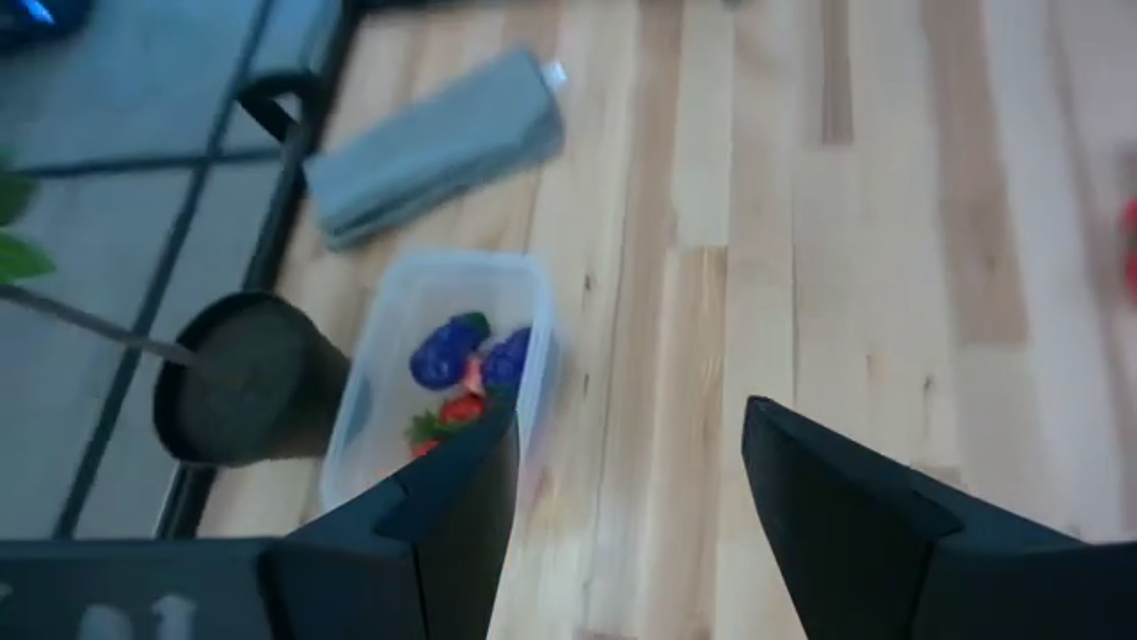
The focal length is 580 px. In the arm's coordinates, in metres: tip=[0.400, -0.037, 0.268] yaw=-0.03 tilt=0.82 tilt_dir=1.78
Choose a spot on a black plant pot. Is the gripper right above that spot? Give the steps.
Black plant pot: at (246, 408)
Spot straight below the gripper: (705, 544)
Gap right in the picture ≈ -0.289 m
Gap up in the picture ≈ 0.085 m
Picture right, in the arm's axes = (cos(yaw), sin(yaw)) = (cos(-0.03), sin(-0.03)) = (1.000, -0.030)
Picture up, in the arm's axes = (-sin(yaw), cos(yaw)) = (0.030, 1.000)
Move = gap right * picture right + gap up * picture up = -0.289 * (1.000, -0.030) + 0.085 * (0.030, 1.000) = (-0.286, 0.094) m
Goal = tip + move = (0.400, -0.037) + (-0.286, 0.094) = (0.114, 0.057) m
Length of the move = sqrt((-0.286)^2 + 0.094^2) = 0.301 m
Lined up (within 0.02 m)? 0.301 >= 0.02, so no
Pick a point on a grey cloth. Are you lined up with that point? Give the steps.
Grey cloth: at (480, 132)
Spot straight below the gripper: (705, 544)
Gap right in the picture ≈ -0.160 m
Gap up in the picture ≈ 0.341 m
Picture right, in the arm's axes = (cos(yaw), sin(yaw)) = (cos(-0.03), sin(-0.03)) = (1.000, -0.030)
Picture up, in the arm's axes = (-sin(yaw), cos(yaw)) = (0.030, 1.000)
Move = gap right * picture right + gap up * picture up = -0.160 * (1.000, -0.030) + 0.341 * (0.030, 1.000) = (-0.150, 0.346) m
Goal = tip + move = (0.400, -0.037) + (-0.150, 0.346) = (0.250, 0.309) m
Length of the move = sqrt((-0.150)^2 + 0.346^2) = 0.377 m
Lined up (within 0.02 m)? 0.377 >= 0.02, so no
